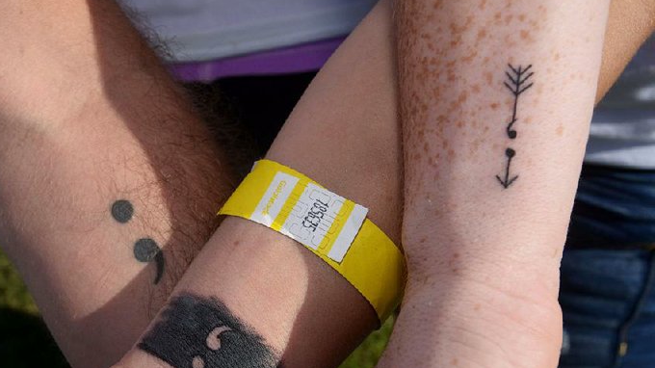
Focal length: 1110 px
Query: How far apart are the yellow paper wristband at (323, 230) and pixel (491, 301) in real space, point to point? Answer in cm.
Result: roughly 6.6 centimeters
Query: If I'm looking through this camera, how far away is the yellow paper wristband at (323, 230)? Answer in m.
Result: roughly 0.380 meters
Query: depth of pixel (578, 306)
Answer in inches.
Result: roughly 21.9 inches
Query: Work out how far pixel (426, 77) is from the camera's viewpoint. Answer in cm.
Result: roughly 37.1 centimeters
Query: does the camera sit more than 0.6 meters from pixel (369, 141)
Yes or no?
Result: no
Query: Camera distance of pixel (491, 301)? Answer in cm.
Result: roughly 34.4 centimeters
